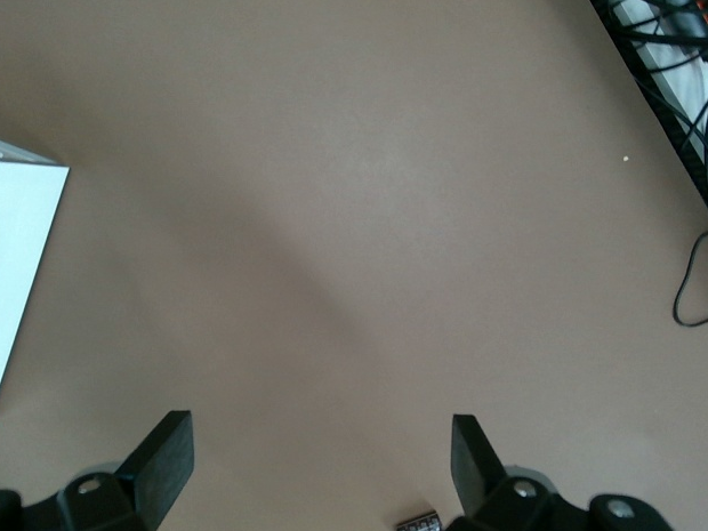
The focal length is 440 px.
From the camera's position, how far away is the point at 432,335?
0.574m

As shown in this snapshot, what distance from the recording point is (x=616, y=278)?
0.574 meters

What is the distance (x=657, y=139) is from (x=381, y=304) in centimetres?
40.1

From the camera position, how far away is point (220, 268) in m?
0.543

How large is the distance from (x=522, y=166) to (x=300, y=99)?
0.280 metres

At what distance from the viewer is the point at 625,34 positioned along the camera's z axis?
0.523 meters

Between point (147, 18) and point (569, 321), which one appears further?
point (569, 321)

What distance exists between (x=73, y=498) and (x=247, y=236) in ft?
1.477

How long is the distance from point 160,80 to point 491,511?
54.6cm

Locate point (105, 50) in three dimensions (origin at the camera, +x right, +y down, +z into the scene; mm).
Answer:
(-280, -242, 494)

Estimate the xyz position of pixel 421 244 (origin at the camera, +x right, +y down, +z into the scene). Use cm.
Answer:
(8.5, -2.6, 55.2)

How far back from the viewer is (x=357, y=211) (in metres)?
0.541

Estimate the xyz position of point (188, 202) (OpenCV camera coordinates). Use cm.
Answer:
(-19.7, -7.5, 52.8)

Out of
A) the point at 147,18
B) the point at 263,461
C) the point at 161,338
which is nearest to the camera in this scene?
the point at 147,18

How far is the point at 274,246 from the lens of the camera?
1.779 feet

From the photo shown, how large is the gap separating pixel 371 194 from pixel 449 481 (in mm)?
410

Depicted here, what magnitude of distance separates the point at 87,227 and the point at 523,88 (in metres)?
0.549

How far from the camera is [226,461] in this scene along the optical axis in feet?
1.928

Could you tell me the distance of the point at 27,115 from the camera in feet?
1.643

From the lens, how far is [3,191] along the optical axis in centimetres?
42.1

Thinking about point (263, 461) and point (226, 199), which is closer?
point (226, 199)

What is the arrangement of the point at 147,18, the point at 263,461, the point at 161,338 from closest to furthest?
the point at 147,18 < the point at 161,338 < the point at 263,461
